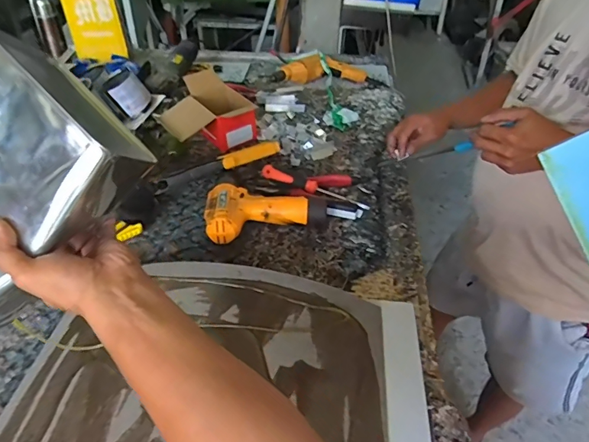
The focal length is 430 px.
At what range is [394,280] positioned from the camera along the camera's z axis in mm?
663

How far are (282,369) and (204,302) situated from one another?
12.6 centimetres

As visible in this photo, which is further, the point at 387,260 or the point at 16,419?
the point at 387,260

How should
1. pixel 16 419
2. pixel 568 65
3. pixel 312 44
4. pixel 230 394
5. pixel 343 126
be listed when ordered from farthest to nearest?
1. pixel 312 44
2. pixel 343 126
3. pixel 568 65
4. pixel 16 419
5. pixel 230 394

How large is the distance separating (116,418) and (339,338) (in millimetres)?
254

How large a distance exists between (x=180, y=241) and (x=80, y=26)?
3.349 feet

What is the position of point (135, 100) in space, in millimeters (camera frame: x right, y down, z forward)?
(-352, -266, 931)

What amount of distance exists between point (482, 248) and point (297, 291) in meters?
0.44

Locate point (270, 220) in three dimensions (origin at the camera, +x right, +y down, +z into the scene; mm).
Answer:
(-41, -1, 723)

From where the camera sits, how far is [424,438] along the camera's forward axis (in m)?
0.46

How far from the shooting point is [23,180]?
0.34m

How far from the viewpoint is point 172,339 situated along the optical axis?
0.31 m

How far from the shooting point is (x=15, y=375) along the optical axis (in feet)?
1.69

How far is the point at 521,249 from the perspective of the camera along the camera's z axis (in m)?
0.76

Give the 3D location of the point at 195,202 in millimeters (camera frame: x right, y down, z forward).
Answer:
(-186, -34, 799)

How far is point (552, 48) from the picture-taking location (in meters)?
0.70

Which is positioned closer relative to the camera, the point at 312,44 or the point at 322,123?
the point at 322,123

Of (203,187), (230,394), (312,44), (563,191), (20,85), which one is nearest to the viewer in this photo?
(230,394)

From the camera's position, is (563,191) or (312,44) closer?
(563,191)

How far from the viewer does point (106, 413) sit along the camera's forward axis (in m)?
0.42

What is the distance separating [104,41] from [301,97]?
0.73m

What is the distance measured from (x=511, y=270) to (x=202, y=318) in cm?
57.1

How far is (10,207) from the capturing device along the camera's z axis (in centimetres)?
35.0
